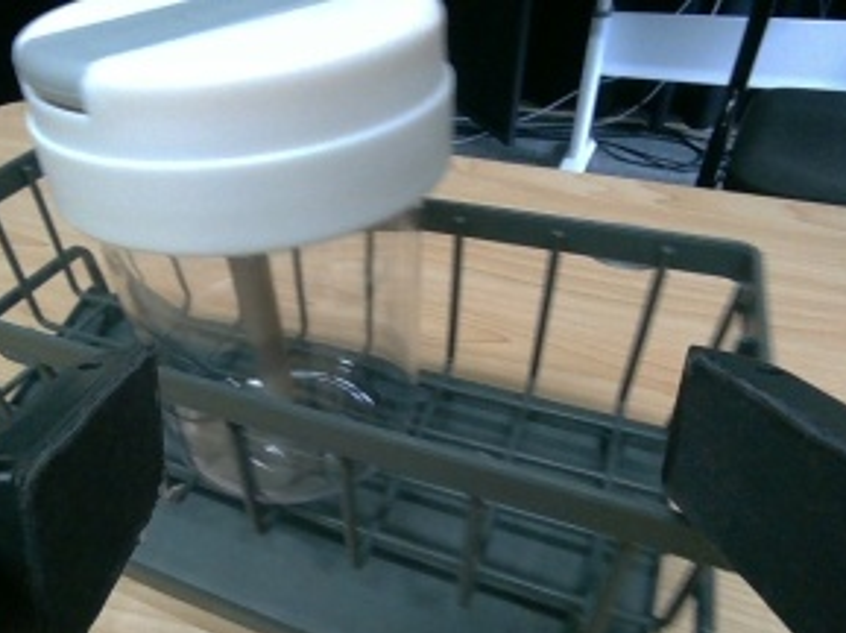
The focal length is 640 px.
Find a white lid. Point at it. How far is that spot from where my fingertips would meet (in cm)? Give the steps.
Where the fingertips would meet: at (400, 388), depth ≈ 11.2 cm
White lid: at (241, 139), depth ≈ 9.8 cm
Ahead = object depth − fingertip depth = 9.8 − 11.2 = -1.4 cm
Right of the fingertips ≈ -2.6 cm
Down from the fingertips ≈ -3.9 cm
Distance = √(ahead² + right² + down²) = √((-1.4)² + (-2.6)² + (-3.9)²) = 4.9 cm
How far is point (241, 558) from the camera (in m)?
0.193
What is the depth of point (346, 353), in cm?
13.0
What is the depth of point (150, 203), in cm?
10.4
